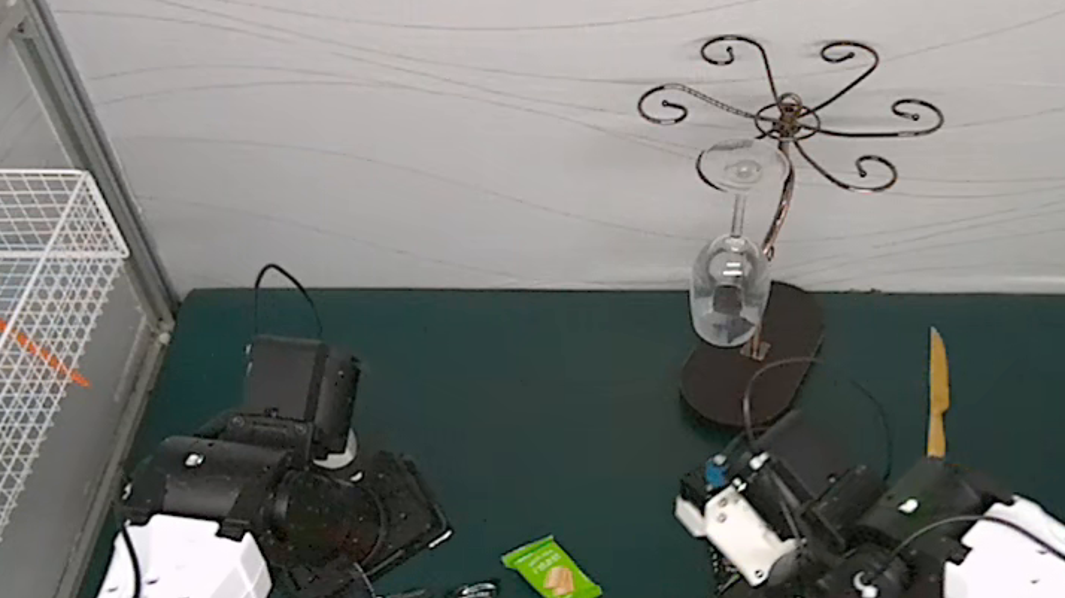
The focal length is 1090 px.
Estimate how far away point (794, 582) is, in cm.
69.5
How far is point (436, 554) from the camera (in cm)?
73.5
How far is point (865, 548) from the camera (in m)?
0.590
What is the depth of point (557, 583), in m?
0.990
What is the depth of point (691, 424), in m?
1.136
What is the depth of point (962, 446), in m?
1.107
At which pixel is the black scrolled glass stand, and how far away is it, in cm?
(751, 386), 116.2 cm
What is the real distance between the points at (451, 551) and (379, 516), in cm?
5.6
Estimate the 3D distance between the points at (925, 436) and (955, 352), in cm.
13.6
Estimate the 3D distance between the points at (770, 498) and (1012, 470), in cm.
52.4
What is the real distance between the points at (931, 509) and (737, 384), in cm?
55.9
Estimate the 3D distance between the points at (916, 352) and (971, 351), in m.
0.061
